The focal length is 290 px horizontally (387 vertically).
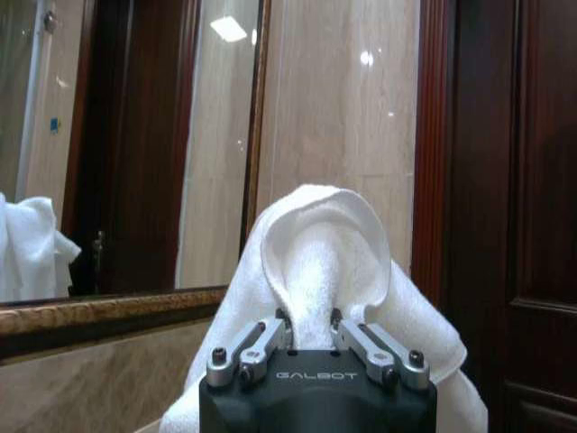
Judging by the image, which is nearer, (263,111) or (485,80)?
(485,80)

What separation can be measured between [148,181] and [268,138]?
0.603 meters

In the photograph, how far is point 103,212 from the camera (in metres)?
1.175

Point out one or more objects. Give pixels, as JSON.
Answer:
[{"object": "towel", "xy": [315, 271]}]

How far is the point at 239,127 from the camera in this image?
0.926 metres

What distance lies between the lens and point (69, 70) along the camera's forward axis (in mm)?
1509

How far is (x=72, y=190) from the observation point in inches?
51.64

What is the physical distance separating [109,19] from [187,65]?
0.630 metres

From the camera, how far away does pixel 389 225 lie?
66.1cm

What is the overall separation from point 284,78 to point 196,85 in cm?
41.5

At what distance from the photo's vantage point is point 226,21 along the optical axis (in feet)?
3.192

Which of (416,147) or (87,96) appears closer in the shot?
(416,147)

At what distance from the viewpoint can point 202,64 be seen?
1.077 m

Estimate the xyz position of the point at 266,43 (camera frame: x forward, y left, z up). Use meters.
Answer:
(0.871, 0.072, 0.390)

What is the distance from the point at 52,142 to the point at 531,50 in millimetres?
1966

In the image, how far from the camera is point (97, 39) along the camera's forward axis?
1.355 m

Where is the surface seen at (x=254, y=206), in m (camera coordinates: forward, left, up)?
(0.783, 0.095, 0.026)

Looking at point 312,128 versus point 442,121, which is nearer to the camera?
point 442,121
